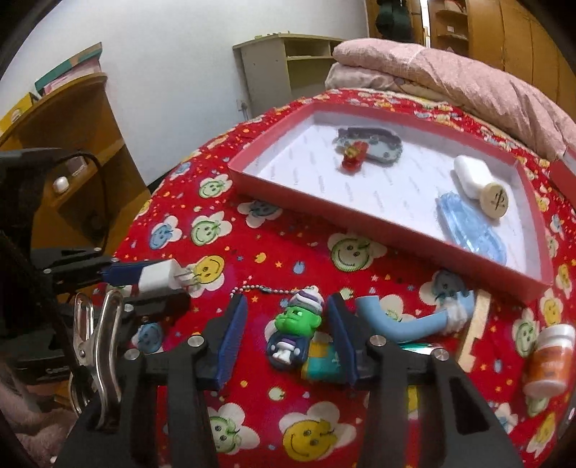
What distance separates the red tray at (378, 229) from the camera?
132mm
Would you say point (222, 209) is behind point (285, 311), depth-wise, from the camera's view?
yes
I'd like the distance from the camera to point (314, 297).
120mm
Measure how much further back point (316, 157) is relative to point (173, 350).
150mm
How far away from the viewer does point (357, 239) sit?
152mm
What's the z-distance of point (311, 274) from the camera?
144mm
